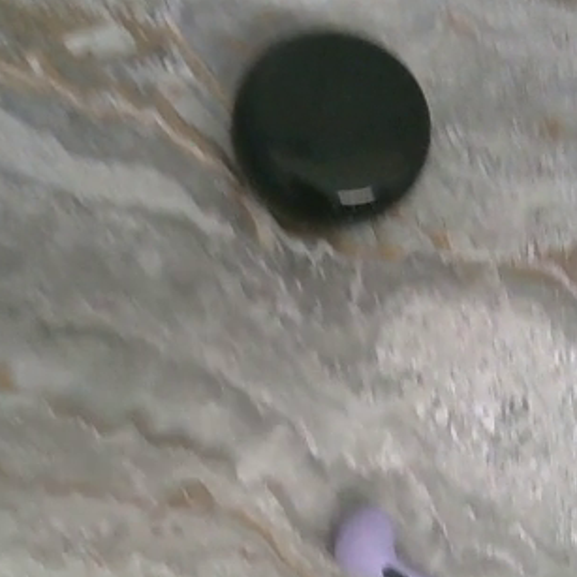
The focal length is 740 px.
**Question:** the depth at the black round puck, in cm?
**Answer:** 17.4 cm

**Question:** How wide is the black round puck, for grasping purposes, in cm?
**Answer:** 4.8 cm

